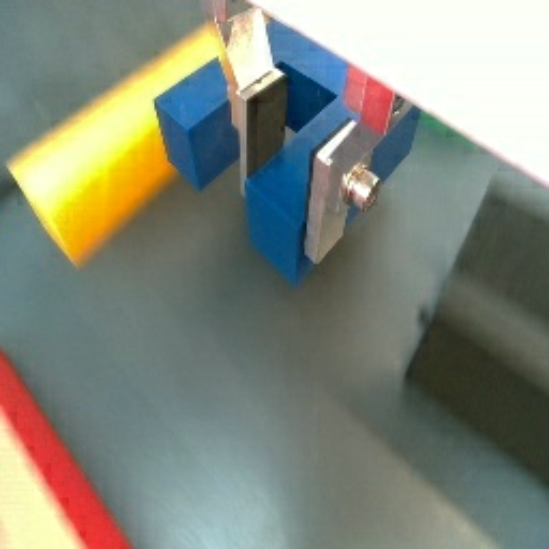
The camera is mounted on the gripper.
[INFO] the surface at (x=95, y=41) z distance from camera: 273 millimetres
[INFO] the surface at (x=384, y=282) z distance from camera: 193 millimetres
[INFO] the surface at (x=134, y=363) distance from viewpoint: 176 millimetres
